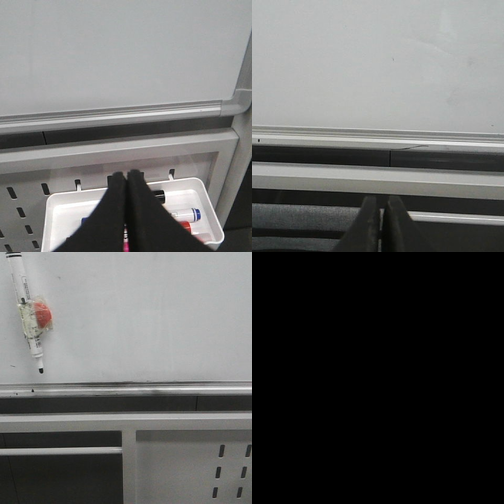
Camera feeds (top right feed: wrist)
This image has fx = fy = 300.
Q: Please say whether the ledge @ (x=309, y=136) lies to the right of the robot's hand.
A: no
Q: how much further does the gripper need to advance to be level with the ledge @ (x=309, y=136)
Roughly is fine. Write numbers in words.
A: fifteen centimetres
